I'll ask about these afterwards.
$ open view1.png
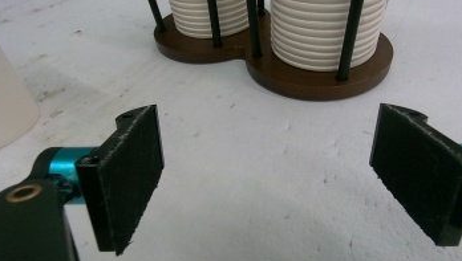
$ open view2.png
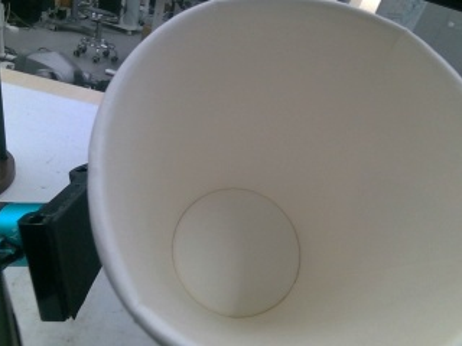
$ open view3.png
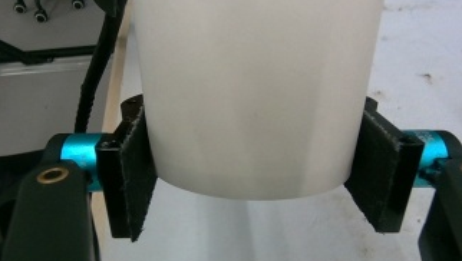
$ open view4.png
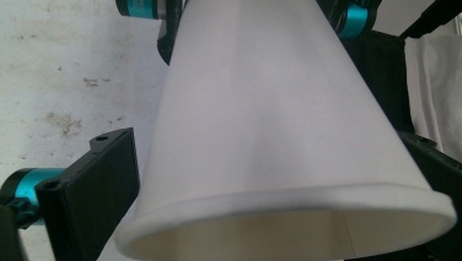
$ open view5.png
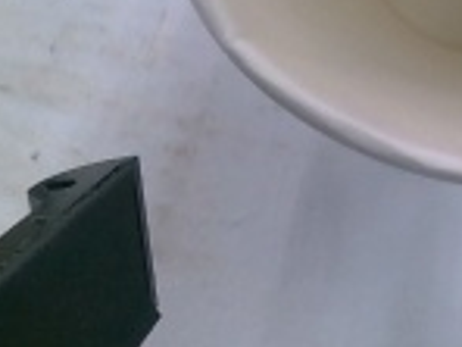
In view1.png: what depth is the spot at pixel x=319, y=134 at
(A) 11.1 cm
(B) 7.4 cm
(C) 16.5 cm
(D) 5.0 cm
C
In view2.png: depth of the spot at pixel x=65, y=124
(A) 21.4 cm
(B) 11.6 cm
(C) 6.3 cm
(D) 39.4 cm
D
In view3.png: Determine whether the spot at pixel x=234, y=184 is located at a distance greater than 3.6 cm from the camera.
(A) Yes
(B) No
A
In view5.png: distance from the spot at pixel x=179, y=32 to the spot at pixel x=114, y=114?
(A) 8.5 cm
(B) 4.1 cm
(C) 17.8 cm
B
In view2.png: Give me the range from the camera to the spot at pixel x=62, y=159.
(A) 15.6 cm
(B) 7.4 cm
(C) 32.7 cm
C
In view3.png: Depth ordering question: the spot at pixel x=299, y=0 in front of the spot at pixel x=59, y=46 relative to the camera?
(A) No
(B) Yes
B
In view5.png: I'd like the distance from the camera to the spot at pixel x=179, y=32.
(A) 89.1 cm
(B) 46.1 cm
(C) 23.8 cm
C
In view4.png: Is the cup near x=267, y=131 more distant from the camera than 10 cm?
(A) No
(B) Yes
A
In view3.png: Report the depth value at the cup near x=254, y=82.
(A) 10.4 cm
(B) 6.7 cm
B
